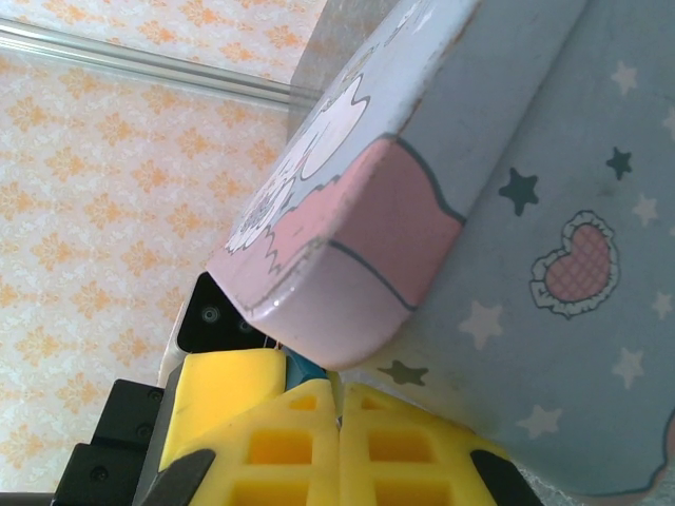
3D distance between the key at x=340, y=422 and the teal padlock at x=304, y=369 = 3 cm
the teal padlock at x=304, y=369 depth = 11 cm
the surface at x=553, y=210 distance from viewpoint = 6 cm
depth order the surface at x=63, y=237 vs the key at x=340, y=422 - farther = The surface at x=63, y=237
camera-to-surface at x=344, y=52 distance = 44 cm
